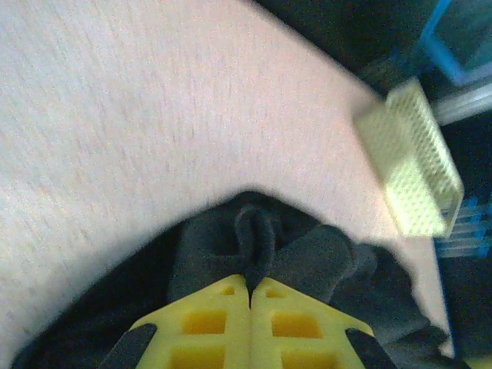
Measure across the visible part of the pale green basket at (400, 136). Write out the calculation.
Physical size ≈ 28.6 cm
Opposite edges: (386, 100), (443, 236)
Size in the image = √((443 - 386)² + (236 - 100)²) = 147 px
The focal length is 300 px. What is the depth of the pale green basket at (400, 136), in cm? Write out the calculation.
Depth = focal length · physical size / size in the image = 300 · 28.6 / 147 = 58.4 cm
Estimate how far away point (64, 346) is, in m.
0.219
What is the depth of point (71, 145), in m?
0.266
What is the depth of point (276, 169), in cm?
43.2
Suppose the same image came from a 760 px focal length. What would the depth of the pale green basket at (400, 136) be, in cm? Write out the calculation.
Depth = focal length · physical size / size in the image = 760 · 28.6 / 147 = 147.9 cm
